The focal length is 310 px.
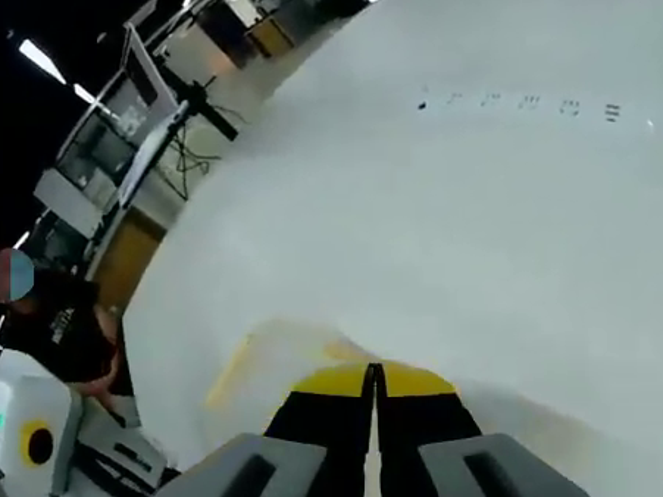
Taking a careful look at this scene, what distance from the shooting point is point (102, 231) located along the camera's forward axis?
5.288 feet

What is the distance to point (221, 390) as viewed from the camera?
0.292m

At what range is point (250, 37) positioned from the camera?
4212 mm

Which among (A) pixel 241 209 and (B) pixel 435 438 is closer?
(B) pixel 435 438

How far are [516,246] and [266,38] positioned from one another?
5.304 m

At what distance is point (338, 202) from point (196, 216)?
0.373m

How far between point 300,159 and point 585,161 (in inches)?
13.77

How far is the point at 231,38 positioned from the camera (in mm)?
4481

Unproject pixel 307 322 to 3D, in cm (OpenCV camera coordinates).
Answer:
(-2.1, 6.5, 26.7)

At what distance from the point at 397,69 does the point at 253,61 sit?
223.33 inches

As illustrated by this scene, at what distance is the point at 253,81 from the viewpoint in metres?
4.119

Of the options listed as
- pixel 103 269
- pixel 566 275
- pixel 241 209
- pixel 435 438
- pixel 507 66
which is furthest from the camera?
pixel 103 269

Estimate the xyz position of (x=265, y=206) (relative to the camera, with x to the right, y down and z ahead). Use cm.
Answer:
(-9.0, -5.5, 41.3)

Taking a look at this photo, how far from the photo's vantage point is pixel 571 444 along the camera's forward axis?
106 millimetres

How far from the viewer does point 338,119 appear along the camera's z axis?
418 mm

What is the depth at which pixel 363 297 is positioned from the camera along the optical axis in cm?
24.4

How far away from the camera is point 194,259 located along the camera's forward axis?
18.92 inches

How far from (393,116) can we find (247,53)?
18.838ft

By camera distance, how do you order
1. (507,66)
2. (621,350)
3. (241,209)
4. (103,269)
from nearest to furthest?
(621,350) < (507,66) < (241,209) < (103,269)

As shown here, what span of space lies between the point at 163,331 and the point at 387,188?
40.3cm

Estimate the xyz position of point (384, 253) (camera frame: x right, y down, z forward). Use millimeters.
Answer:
(43, 4, 252)

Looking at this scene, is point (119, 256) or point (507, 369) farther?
point (119, 256)

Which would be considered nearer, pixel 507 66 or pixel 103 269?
pixel 507 66
